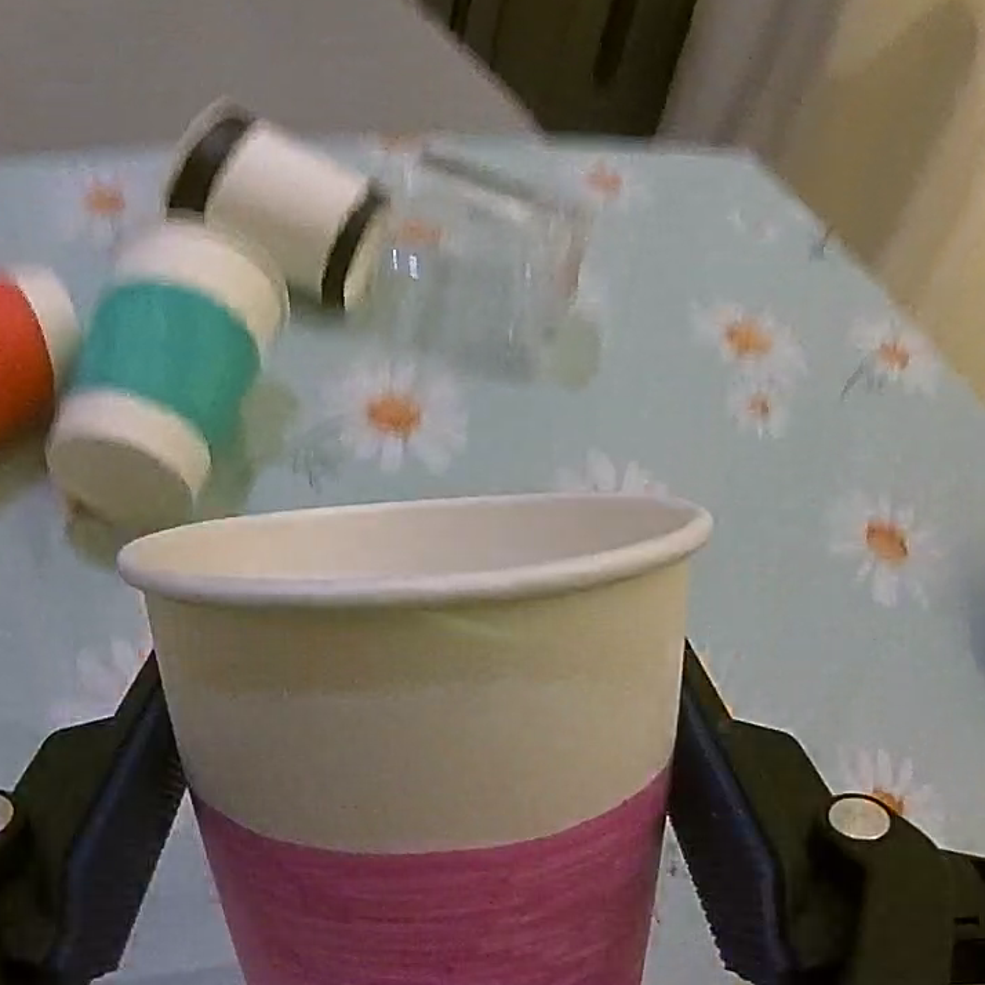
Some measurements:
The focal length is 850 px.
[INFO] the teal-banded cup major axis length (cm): 11.0
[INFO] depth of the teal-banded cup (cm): 27.8
